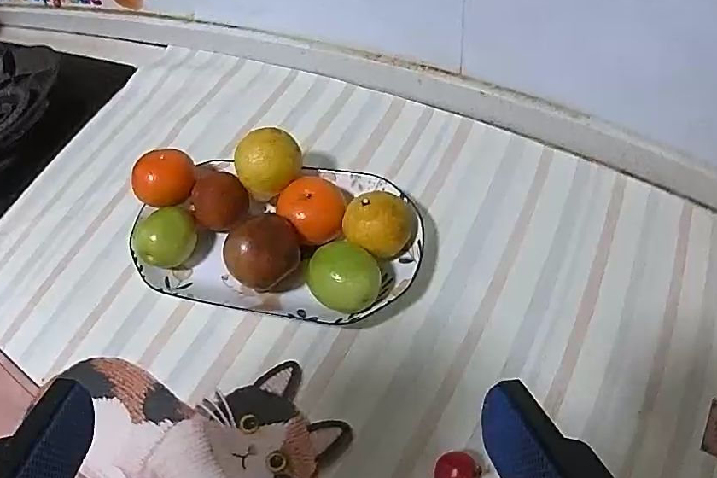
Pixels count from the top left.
1. Hey, quick question: would the brown fruit at <258, 247> be too wide for the gripper if the fingers open to 26 mm?
yes
2. what's the camera-frame offset from the oval patterned plate at <206, 282> to the brown fruit at <258, 247> (left/right, up/down, forward/back)? (Unit: mm) Use signs: + is right and down and forward.
[51, -32, -56]
